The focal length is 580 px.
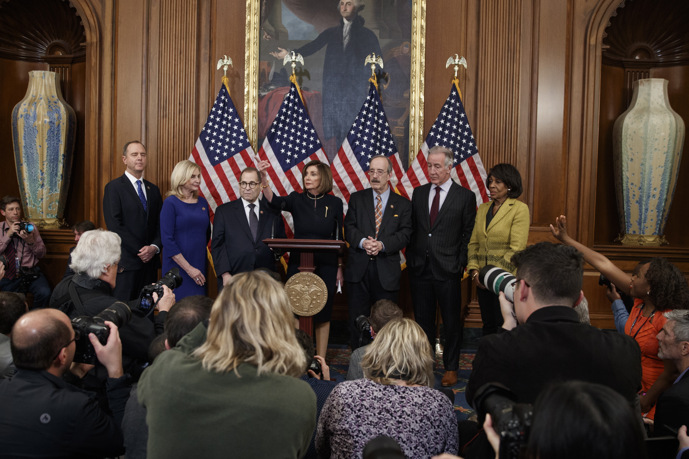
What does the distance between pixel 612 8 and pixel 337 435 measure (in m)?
5.66

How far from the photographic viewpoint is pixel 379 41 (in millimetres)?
5962

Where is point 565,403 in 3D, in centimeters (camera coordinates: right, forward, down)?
(41, 108, 32)

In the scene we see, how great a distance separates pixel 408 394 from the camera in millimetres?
1826

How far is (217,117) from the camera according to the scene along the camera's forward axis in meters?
5.71

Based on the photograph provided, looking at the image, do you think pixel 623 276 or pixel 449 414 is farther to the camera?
pixel 623 276

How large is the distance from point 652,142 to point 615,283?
134 inches

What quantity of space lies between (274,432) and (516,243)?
10.9ft

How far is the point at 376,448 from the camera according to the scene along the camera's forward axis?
1.03 m

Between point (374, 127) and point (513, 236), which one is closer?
point (513, 236)

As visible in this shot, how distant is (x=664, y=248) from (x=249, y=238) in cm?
415

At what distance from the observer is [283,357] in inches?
61.4

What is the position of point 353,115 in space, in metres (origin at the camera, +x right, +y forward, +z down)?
(0.10, 6.02, -1.18)

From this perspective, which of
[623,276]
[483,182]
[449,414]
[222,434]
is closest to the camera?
[222,434]

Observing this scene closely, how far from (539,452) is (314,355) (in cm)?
203

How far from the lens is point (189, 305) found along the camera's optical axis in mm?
2221

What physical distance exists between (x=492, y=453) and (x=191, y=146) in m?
5.06

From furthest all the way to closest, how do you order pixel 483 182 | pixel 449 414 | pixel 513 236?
pixel 483 182, pixel 513 236, pixel 449 414

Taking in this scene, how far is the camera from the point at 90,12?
20.4 ft

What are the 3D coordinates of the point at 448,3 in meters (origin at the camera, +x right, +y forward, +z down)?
(1.07, 5.93, -2.31)

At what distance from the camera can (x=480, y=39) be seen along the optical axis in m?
5.87

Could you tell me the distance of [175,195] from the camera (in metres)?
4.97

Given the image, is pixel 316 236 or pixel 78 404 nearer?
pixel 78 404
